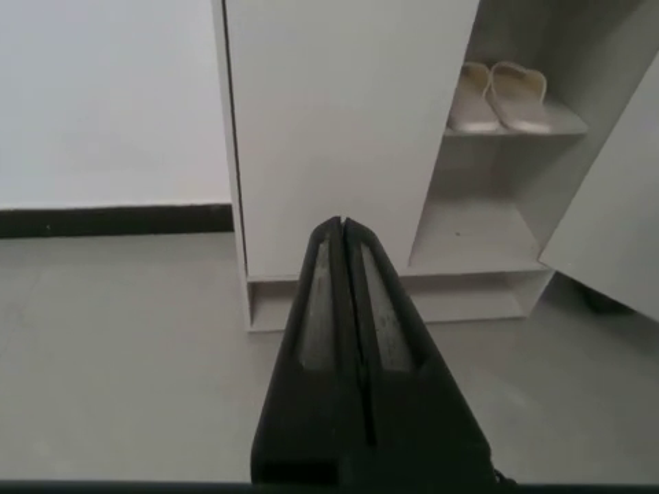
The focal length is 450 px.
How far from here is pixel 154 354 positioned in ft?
2.37

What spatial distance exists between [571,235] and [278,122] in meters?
0.47

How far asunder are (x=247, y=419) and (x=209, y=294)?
0.25 m

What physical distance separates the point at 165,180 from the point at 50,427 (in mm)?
452

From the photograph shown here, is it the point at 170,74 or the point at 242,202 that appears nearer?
the point at 242,202

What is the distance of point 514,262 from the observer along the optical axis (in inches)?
29.14

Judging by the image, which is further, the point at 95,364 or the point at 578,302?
the point at 578,302

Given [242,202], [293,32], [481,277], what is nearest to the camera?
[293,32]

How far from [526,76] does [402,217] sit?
0.946 ft

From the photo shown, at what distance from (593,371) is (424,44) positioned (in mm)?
639

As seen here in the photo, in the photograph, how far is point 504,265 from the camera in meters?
0.74

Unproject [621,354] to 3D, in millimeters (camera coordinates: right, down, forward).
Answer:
(517, 192, 812)

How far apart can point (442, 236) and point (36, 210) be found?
0.76 m

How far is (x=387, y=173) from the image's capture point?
565 millimetres

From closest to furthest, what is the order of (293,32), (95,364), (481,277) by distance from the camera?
(293,32) → (95,364) → (481,277)

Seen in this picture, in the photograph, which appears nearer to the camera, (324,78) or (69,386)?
(324,78)

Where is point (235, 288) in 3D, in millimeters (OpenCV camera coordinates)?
(-177, 78, 825)

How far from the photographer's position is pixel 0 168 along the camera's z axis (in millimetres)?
763

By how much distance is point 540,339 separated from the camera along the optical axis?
0.82m

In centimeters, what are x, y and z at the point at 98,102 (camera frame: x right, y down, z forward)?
(-38.1, -23.8, 71.3)

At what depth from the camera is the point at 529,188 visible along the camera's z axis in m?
0.79

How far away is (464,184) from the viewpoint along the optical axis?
87.1 cm

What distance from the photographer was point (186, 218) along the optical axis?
0.88m
